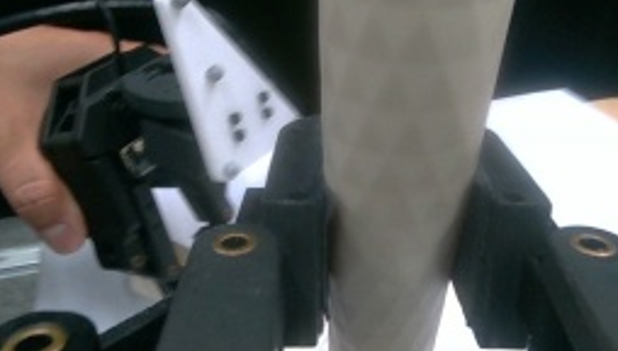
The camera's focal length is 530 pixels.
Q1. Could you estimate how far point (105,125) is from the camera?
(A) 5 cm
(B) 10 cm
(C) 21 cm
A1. C

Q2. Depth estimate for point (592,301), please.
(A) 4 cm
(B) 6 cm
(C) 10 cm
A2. B

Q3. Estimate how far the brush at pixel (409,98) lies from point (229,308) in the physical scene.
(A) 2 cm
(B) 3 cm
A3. B

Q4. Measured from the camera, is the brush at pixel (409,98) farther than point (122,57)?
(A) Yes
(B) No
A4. B

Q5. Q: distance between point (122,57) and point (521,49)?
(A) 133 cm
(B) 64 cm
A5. A

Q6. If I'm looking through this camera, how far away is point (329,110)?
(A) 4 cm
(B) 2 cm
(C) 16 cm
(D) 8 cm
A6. D

